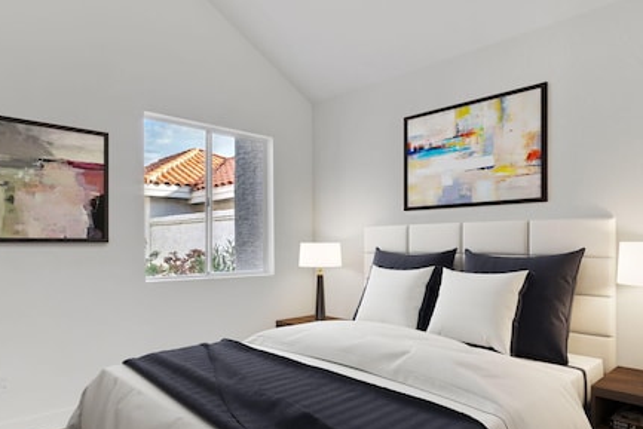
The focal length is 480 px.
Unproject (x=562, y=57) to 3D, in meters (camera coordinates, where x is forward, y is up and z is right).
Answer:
(3.08, 0.92, 1.39)

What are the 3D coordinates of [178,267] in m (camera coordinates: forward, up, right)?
(3.52, -0.41, -1.09)

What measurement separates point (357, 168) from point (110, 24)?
7.05 ft

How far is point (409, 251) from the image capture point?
3.58 m

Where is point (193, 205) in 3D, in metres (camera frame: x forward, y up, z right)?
(3.68, 0.07, -1.01)

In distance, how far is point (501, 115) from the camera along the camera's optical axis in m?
3.29

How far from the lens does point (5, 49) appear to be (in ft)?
8.54

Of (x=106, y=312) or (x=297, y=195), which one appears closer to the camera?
(x=106, y=312)

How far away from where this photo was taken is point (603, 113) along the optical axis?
2.92 meters

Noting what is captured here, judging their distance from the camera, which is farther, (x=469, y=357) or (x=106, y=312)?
(x=106, y=312)

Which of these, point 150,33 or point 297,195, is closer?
point 150,33

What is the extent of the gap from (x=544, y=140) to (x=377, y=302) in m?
1.40

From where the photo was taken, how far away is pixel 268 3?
11.7 ft

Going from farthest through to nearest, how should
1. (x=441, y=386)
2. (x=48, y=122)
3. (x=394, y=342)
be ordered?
(x=48, y=122) → (x=394, y=342) → (x=441, y=386)

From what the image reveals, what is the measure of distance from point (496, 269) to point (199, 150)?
2.30 meters

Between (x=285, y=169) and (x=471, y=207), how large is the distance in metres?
1.61

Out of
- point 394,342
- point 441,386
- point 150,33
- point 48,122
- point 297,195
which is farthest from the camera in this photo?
point 297,195

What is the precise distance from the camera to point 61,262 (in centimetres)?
278

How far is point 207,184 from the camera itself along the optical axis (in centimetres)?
377

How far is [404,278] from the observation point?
3.03 metres

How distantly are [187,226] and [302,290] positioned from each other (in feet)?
4.14

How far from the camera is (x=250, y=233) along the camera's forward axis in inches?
159

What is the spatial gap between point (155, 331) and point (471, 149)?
2.53m
